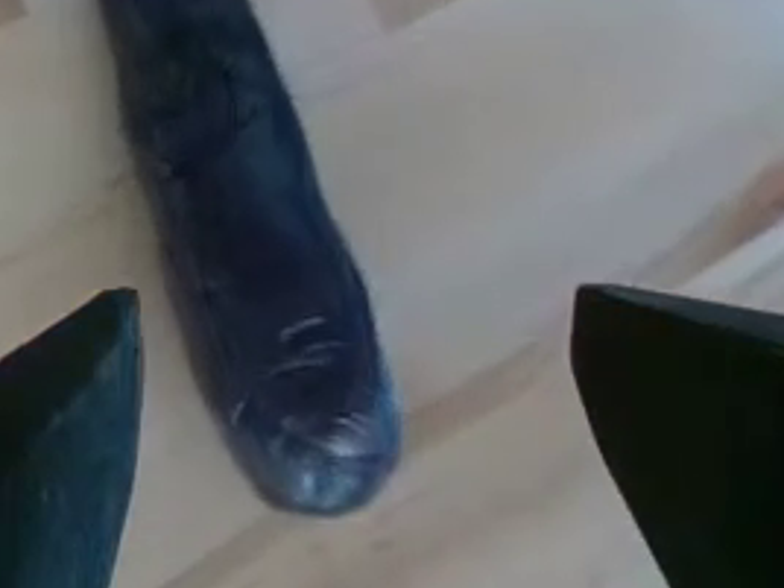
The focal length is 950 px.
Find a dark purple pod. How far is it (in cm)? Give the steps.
Pixel: (215, 133)
Opposite edges: (130, 150), (291, 97)
Span in pixels = √((291 - 130)² + (150 - 97)²) = 169 px
Actual span ≈ 3.3 cm
Distance = focal length × actual span / span in pixels = 950 × 3.3 / 169 = 18.6 cm
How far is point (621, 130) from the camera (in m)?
0.24
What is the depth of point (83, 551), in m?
0.08
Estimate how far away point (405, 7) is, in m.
0.22
